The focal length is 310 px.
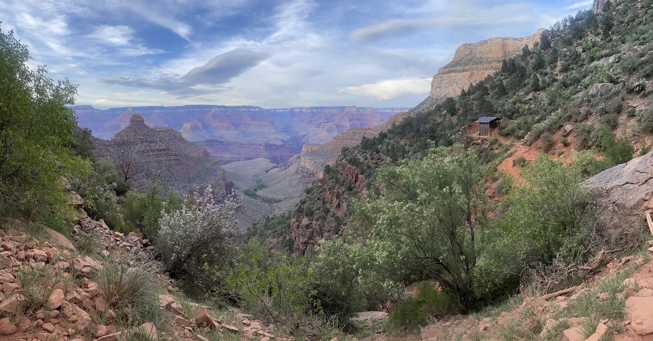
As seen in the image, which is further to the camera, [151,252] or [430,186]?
[151,252]

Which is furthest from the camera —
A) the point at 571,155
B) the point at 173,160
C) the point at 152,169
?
the point at 173,160

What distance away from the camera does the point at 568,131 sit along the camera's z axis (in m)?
20.3

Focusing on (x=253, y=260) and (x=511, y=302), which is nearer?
(x=511, y=302)

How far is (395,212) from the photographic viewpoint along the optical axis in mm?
8359

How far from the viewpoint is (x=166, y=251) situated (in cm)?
1127

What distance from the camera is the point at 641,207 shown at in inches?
283

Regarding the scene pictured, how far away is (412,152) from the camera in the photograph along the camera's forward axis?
33625 mm

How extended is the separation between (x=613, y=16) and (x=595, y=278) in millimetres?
37002

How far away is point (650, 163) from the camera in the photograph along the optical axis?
26.1ft

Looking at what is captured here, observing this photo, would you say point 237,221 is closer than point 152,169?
Yes

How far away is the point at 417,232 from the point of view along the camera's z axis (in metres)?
8.41

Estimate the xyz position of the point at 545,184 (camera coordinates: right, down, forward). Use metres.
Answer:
(5.77, 0.38, 8.27)

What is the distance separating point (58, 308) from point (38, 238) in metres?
2.93

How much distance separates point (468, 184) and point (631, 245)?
3519 mm

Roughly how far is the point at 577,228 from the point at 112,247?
518 inches

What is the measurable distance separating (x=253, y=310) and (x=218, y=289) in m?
3.07

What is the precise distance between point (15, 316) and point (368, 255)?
23.1 ft

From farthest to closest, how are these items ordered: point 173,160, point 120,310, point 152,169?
point 173,160, point 152,169, point 120,310

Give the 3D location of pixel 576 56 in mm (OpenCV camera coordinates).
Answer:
(23588, -10717, 29609)

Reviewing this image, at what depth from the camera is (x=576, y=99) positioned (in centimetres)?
2270

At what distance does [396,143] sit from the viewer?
40.2 m

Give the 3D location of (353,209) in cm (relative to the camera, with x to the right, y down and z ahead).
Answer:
(92, 133, 1077)
